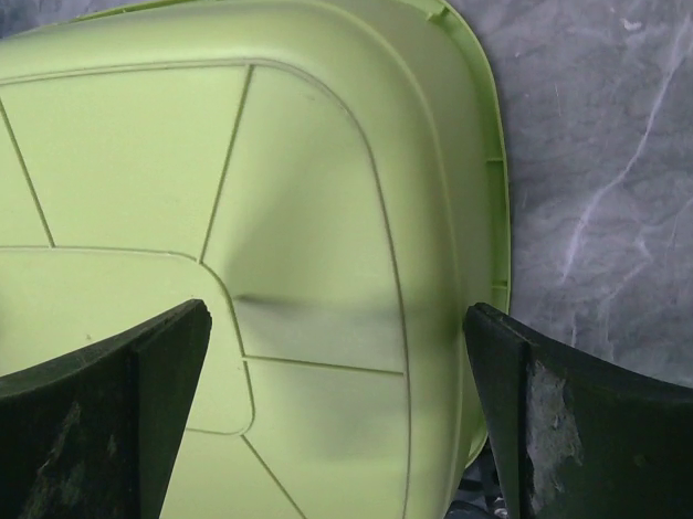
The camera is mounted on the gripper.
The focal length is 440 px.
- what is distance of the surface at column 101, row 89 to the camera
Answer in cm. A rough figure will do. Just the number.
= 14
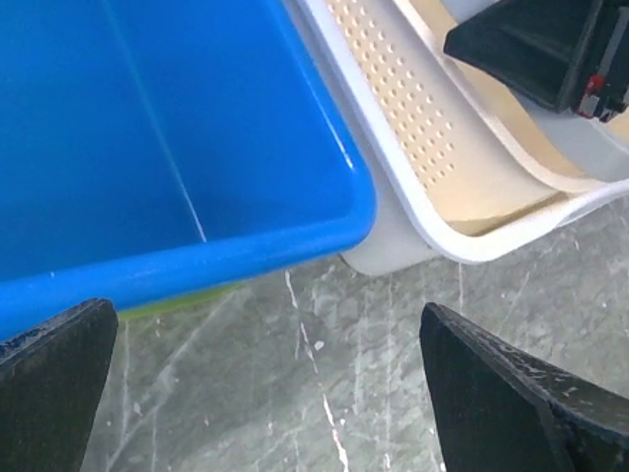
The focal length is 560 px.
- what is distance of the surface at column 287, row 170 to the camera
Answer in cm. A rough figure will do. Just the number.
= 33
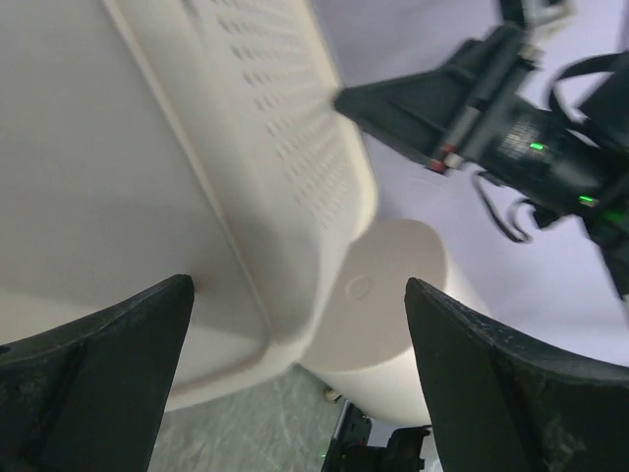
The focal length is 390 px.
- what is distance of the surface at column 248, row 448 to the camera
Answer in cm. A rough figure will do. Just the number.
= 46
